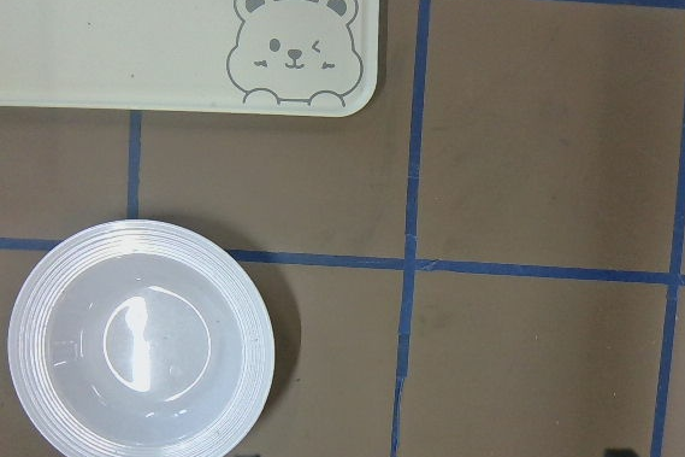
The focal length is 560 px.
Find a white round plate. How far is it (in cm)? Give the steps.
Location: (140, 334)
Edges: (9, 350), (273, 350)
Apparent size = 273 - 9 = 264 px
Actual size ≈ 22.2 cm
Distance from the camera = focal length × actual size / apparent size = 560 × 22.2 / 264 = 47.1 cm
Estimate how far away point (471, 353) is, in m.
0.503
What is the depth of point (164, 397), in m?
0.498
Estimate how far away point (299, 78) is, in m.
0.480
